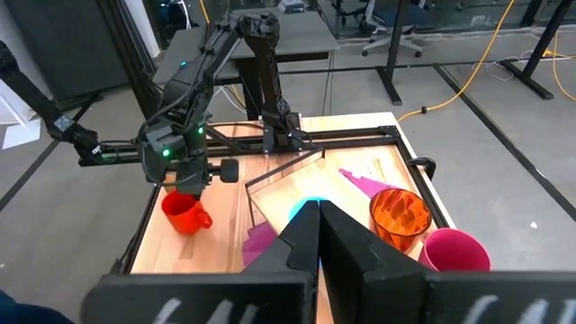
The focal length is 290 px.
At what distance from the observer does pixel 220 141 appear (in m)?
0.92

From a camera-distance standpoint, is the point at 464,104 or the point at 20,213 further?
the point at 464,104

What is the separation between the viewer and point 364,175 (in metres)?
0.85

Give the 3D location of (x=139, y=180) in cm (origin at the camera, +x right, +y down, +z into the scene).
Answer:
(-110.9, 13.1, 208.8)

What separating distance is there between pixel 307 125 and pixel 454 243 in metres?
0.71

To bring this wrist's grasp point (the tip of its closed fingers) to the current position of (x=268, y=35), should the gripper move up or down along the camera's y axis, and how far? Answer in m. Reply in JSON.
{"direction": "up", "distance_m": 0.295}

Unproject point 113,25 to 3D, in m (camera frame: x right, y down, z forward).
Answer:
(-0.406, -0.307, 0.651)

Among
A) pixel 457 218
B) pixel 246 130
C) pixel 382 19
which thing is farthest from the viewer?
pixel 382 19

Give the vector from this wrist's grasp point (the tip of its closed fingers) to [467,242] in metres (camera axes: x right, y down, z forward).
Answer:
(0.220, 0.089, 0.278)

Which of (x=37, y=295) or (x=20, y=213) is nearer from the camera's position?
(x=37, y=295)

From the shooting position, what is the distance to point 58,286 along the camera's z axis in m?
1.51

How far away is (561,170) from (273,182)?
7.835ft

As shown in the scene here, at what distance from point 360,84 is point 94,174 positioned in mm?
2506

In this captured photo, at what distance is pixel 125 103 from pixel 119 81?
0.26 meters

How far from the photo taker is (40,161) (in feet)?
7.51

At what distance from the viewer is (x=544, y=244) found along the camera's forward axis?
1.63 m

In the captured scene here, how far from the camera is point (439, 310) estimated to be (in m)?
0.04

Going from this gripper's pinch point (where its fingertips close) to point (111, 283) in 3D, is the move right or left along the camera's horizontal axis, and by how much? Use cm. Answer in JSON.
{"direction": "left", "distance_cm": 3.3}

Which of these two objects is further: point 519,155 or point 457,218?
point 519,155

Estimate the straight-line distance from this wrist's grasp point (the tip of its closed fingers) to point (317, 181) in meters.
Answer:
0.53

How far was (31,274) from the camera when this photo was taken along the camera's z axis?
156.4cm

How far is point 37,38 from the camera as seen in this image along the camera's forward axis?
244.2cm

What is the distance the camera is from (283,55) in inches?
47.10

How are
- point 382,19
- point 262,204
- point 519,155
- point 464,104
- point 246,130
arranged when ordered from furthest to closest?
point 382,19, point 464,104, point 519,155, point 246,130, point 262,204

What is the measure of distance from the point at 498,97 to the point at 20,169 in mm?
4144

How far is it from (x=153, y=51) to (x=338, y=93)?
230.1 cm

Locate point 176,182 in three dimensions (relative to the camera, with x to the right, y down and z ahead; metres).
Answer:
(-0.225, 0.038, 0.559)
